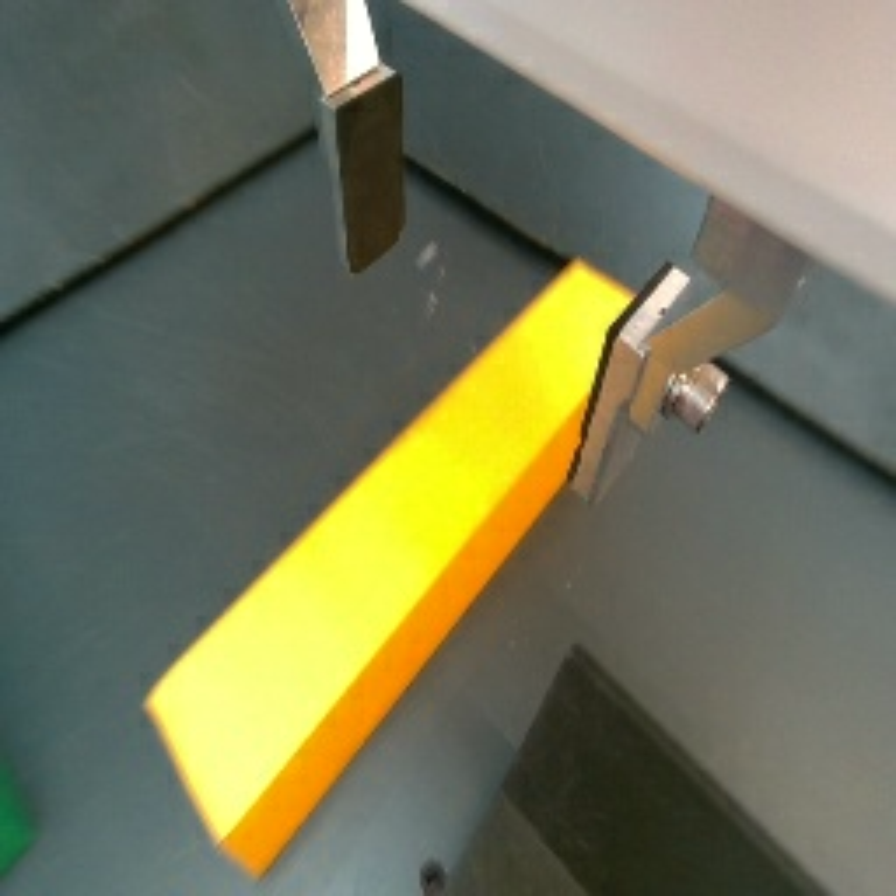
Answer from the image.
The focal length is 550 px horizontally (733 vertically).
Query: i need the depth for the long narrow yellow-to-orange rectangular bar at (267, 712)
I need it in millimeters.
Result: 141 mm
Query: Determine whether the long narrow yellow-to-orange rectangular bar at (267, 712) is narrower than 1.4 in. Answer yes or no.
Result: no
